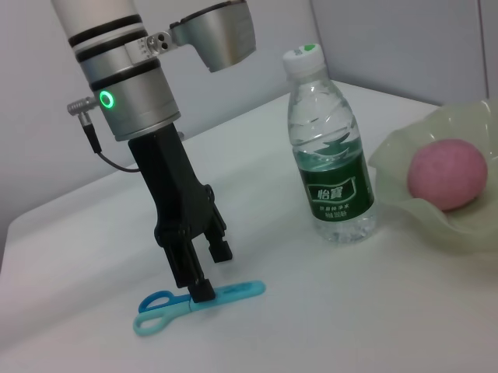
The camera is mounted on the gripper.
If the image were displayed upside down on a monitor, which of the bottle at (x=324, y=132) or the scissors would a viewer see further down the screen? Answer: the bottle
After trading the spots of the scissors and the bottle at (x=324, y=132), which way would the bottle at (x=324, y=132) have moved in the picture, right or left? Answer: left
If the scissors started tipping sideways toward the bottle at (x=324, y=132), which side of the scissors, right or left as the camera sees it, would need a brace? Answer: right
